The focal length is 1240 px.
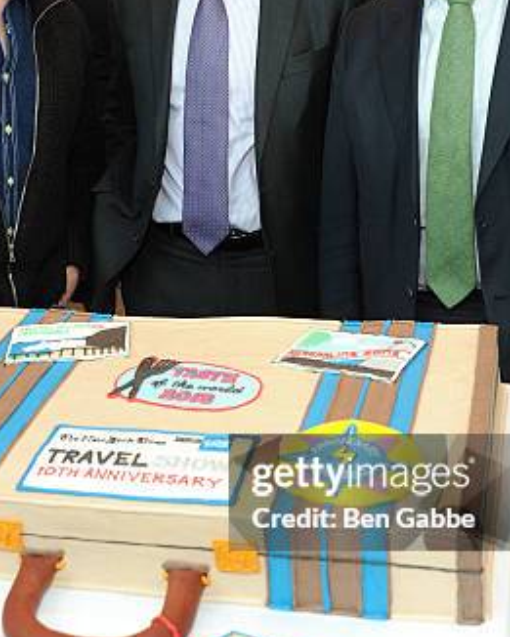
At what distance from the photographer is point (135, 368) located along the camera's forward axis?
1.21 m

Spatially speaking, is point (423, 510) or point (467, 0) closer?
point (423, 510)

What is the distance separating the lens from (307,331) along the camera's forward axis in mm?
1310

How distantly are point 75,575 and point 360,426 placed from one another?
27 cm

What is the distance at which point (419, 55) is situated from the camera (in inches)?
77.1

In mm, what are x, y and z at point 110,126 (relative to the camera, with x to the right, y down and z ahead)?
(-276, -367, 2345)

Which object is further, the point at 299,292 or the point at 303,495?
the point at 299,292

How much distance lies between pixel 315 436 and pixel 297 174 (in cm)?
119

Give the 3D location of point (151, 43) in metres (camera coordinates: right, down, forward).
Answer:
(-0.19, -0.50, 2.23)

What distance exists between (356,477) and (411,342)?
299mm

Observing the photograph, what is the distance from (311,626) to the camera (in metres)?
0.95

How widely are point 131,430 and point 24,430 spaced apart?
3.8 inches

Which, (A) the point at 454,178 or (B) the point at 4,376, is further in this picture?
(A) the point at 454,178

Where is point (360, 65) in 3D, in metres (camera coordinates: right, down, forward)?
(0.17, -0.41, 2.00)

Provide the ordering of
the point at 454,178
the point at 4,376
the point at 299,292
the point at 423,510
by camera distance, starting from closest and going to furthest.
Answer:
the point at 423,510
the point at 4,376
the point at 454,178
the point at 299,292

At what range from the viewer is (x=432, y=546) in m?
0.93

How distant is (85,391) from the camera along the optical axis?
1.17 metres

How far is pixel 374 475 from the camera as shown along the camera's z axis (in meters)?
0.97

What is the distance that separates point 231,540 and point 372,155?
114 cm

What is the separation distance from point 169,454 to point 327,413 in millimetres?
161

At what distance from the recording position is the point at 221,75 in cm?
216

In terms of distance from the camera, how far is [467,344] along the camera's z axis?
4.11 ft

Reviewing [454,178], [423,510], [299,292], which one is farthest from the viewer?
[299,292]
